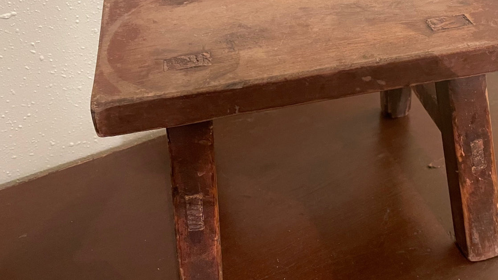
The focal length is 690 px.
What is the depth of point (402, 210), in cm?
59.0
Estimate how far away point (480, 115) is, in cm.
51.7
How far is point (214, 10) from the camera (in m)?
0.510
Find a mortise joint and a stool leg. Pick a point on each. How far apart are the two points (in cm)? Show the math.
Mortise joint: pixel (187, 61), depth ≈ 45.3 cm
Stool leg: pixel (197, 224), depth ≈ 48.8 cm
Offset in the image plane ≈ 11.0 cm
Depth offset = 48.8 - 45.3 = 3.5 cm
Straight-line distance = √(offset in the image plane² + depth offset²) = √(11.0² + 3.5²) = 11.5 cm
